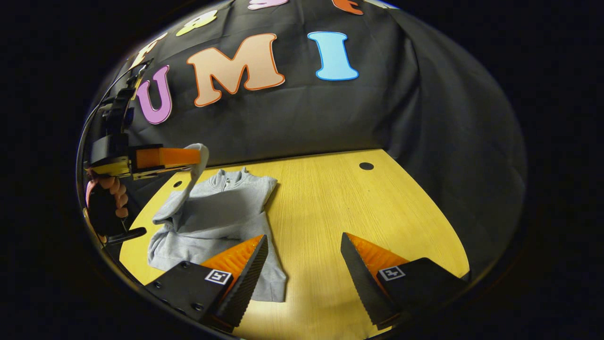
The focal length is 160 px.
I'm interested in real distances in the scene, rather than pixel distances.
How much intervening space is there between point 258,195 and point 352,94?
54.8 centimetres

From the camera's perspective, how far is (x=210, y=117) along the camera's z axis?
1.623ft

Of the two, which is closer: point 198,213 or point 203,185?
point 198,213

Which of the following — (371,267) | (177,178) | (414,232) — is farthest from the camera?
(177,178)

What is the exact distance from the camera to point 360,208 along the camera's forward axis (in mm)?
360

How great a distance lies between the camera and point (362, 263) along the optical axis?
8.7cm

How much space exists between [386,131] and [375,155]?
6.06 inches

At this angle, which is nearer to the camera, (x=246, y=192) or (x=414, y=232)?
(x=414, y=232)

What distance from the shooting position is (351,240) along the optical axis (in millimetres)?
125

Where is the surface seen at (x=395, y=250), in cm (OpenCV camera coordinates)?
(19.4, 18.4, 23.5)

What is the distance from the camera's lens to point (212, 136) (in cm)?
54.8

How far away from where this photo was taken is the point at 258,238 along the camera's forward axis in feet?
0.444

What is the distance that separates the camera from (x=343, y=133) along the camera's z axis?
59.4 centimetres

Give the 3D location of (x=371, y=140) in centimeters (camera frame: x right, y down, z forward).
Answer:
(30.9, -16.8, 62.1)

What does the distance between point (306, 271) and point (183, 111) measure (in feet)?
2.483

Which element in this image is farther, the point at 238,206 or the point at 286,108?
the point at 286,108

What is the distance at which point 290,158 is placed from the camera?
63.7cm

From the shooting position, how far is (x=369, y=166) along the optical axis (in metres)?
0.516

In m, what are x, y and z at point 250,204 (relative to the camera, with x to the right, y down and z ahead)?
(-0.140, 0.093, 0.383)

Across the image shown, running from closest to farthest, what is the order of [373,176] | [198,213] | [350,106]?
[198,213]
[373,176]
[350,106]

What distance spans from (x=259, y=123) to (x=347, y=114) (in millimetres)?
352

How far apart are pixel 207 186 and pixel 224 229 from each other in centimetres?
29.2

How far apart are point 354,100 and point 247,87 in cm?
42.4
